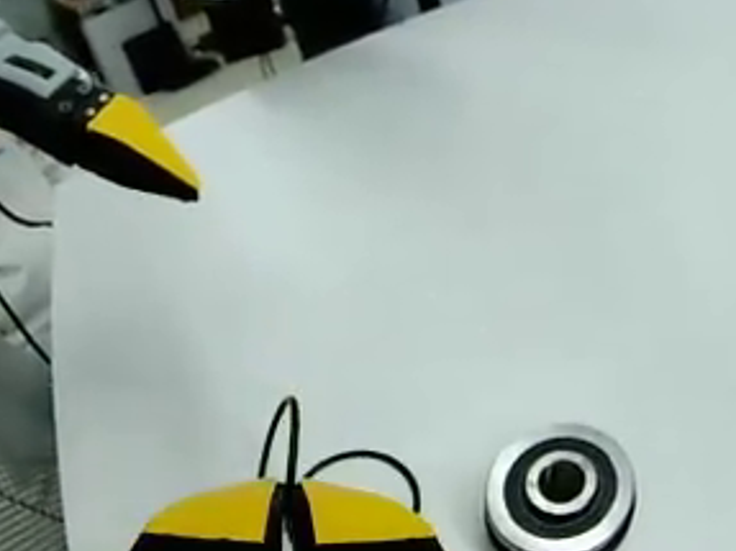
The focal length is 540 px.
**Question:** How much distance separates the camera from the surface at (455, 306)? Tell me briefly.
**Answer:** The camera sees the surface at (455, 306) at a depth of 22.1 centimetres.

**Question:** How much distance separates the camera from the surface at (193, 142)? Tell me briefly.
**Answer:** The camera sees the surface at (193, 142) at a depth of 42.9 centimetres.

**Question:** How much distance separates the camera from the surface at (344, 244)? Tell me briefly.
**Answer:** The camera sees the surface at (344, 244) at a depth of 26.9 centimetres.

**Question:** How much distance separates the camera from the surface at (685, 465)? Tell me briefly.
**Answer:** The camera sees the surface at (685, 465) at a depth of 14.2 centimetres.

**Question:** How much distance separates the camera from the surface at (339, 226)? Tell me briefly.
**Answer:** The camera sees the surface at (339, 226) at a depth of 28.2 centimetres.

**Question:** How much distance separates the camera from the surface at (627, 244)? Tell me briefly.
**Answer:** The camera sees the surface at (627, 244) at a depth of 21.9 centimetres.

